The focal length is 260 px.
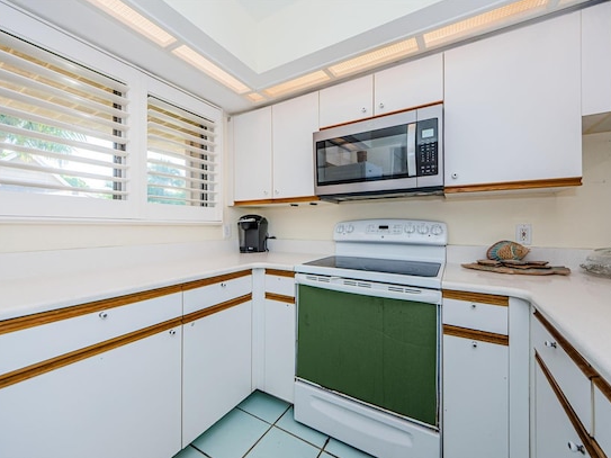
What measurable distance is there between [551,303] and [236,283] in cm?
146

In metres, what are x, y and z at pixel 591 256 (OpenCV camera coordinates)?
(1.40, 0.13, 1.26)

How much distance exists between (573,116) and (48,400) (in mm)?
2363

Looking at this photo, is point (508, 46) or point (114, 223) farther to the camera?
point (114, 223)

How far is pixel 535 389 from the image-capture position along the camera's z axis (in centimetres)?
101

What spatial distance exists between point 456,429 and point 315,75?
2104 mm

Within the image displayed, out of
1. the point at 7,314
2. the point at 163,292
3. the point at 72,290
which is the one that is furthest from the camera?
the point at 163,292

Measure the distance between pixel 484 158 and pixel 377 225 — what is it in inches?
30.3

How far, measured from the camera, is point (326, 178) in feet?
5.77

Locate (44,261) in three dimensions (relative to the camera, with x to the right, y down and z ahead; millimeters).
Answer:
(-1280, 160, 1334)

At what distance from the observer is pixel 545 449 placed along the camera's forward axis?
92 cm

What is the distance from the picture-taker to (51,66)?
4.59ft

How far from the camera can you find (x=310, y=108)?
1.90 m

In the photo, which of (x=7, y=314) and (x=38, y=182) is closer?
(x=7, y=314)

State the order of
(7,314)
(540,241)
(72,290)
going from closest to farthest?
(7,314) < (72,290) < (540,241)

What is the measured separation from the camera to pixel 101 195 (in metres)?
1.57

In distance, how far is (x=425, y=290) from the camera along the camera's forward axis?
4.01 feet

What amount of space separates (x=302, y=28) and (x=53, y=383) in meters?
2.04

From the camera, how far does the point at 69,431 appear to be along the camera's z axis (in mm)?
955

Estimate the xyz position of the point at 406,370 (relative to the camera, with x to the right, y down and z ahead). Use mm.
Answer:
(494, 687, 1270)

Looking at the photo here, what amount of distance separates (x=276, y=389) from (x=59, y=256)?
1434 mm

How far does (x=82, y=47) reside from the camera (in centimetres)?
140
